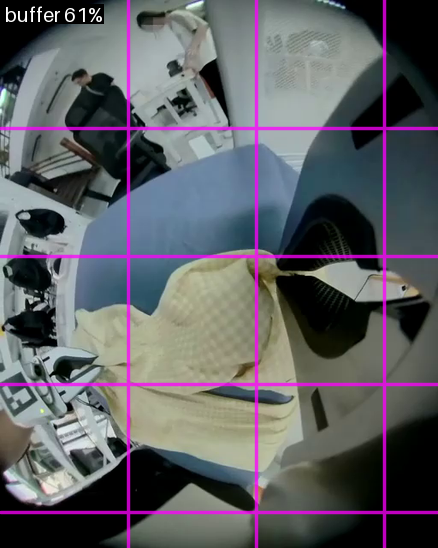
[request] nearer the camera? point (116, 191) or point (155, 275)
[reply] Point (155, 275).
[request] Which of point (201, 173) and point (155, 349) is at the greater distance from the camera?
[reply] Point (201, 173).
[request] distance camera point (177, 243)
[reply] Approx. 17.6 cm.
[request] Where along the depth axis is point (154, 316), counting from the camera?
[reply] Approx. 15.8 cm.
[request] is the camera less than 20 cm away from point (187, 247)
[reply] Yes.
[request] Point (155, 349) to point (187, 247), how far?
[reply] Approx. 14.8 cm.
